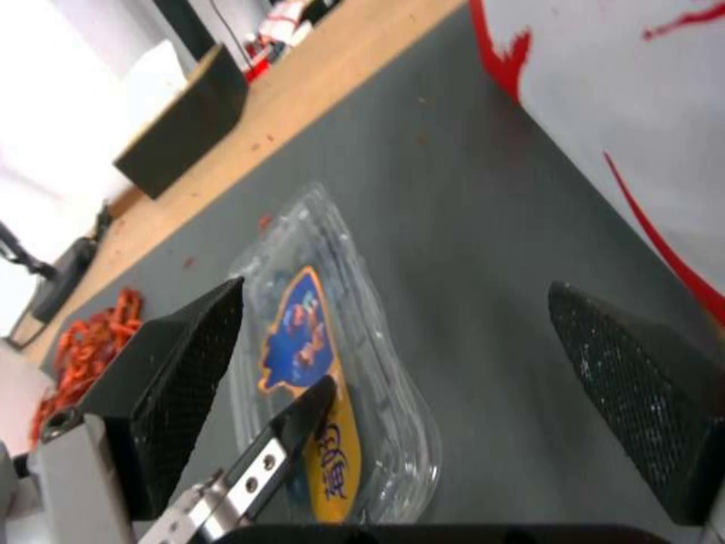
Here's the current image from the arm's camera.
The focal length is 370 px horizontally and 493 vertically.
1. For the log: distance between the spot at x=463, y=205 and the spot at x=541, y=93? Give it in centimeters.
approximately 7.8 centimeters
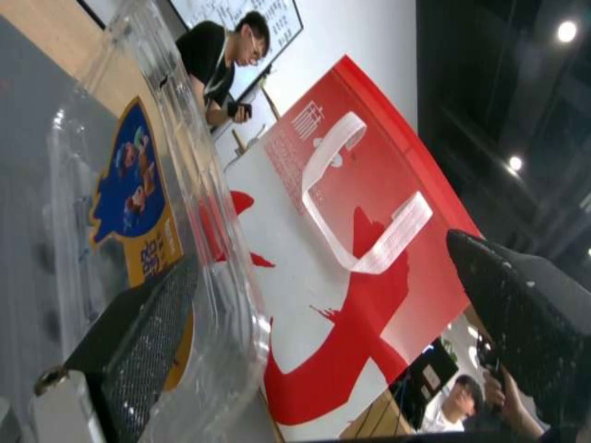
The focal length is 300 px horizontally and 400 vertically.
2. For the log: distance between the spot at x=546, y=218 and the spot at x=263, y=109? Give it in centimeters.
approximately 417.8 centimeters
